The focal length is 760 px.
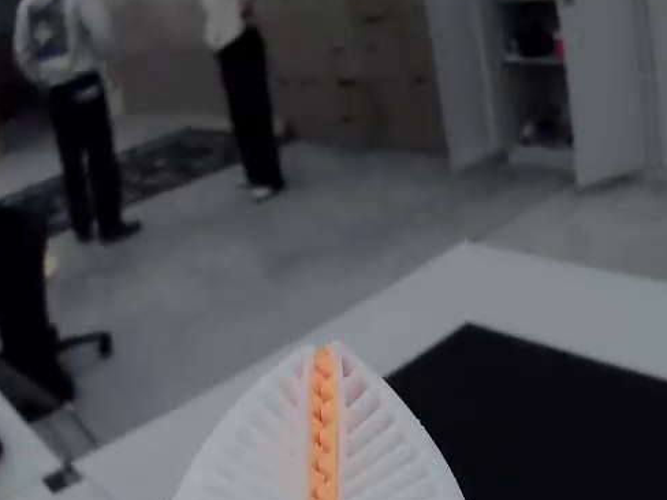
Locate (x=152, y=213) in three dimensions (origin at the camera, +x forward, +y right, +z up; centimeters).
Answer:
(468.9, -114.3, 22.8)

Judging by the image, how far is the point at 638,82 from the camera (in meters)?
3.409

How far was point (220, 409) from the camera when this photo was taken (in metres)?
0.992

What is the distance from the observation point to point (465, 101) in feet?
13.360

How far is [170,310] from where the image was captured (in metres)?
3.255

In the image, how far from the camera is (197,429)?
37.51 inches

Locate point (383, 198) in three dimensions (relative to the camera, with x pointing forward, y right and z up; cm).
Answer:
(416.2, 27.4, 28.1)

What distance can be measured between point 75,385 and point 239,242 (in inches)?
54.99

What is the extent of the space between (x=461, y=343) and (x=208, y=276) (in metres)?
2.647

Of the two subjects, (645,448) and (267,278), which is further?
(267,278)

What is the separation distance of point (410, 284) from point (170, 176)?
4.466 m

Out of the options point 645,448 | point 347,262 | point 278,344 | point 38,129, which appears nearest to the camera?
point 645,448

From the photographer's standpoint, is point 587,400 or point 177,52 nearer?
point 587,400

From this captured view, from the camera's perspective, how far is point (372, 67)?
16.075 feet

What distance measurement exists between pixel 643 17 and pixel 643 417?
3061 millimetres

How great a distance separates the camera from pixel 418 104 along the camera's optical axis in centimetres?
471.1

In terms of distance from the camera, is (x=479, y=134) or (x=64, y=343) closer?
(x=64, y=343)

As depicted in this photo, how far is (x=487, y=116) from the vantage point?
13.784ft

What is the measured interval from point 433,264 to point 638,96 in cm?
265.0

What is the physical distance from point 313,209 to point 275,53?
1.921m

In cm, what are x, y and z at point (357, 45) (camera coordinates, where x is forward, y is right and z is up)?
(492.2, 16.5, 136.5)

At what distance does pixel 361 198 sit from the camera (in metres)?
4.229

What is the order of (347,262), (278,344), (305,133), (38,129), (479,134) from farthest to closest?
(38,129), (305,133), (479,134), (347,262), (278,344)
